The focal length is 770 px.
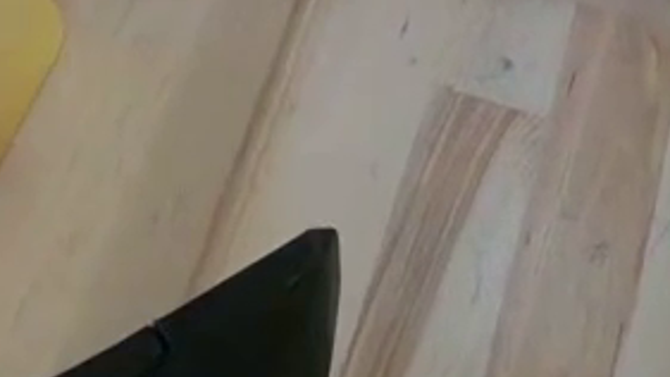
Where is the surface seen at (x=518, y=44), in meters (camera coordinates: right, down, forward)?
(0.067, -0.053, 0.274)

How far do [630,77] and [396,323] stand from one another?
121 millimetres

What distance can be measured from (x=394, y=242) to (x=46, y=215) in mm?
116

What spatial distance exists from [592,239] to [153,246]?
0.146 m

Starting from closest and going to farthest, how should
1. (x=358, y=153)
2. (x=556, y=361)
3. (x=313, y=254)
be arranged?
(x=313, y=254) → (x=556, y=361) → (x=358, y=153)

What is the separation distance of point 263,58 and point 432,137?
0.067 metres

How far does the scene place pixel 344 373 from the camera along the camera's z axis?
25.4 centimetres

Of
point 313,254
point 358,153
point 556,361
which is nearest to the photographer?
point 313,254

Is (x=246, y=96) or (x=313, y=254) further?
(x=246, y=96)

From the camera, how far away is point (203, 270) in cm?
26.6

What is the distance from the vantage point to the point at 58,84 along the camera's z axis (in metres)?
0.287

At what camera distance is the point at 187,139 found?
0.278 meters

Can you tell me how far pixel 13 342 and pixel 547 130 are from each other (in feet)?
0.614

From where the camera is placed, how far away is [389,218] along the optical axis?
10.40 inches

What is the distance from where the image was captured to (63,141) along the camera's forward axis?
28.2 centimetres

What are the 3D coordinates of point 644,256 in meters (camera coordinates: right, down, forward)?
(0.105, 0.023, 0.252)

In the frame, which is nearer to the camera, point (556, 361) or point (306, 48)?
point (556, 361)

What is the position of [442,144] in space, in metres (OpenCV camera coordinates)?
(0.038, -0.016, 0.268)

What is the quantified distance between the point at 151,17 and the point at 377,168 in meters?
0.100

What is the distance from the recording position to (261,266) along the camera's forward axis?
0.095m

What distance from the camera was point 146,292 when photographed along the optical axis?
0.266 metres

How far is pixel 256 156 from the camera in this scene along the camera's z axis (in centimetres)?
27.4

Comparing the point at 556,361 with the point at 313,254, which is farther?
the point at 556,361
